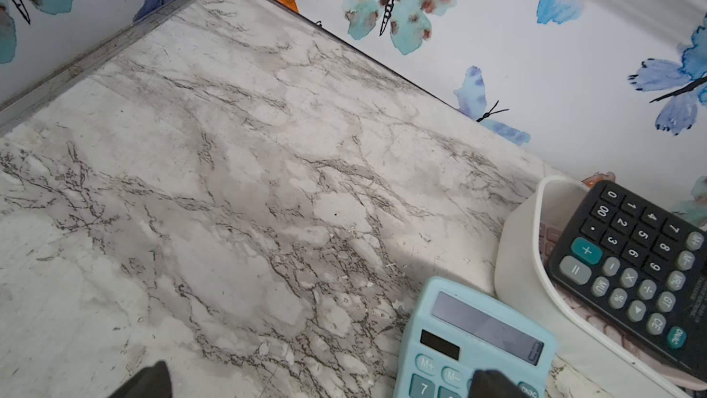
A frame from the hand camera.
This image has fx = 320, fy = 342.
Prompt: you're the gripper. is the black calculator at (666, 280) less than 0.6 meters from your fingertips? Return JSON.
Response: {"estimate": true}

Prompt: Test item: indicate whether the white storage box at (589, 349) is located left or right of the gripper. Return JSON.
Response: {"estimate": "right"}

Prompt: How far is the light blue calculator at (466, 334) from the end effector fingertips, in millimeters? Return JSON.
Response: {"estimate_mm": 195}

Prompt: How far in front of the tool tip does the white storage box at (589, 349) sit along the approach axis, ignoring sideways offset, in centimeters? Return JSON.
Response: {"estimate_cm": 12.2}

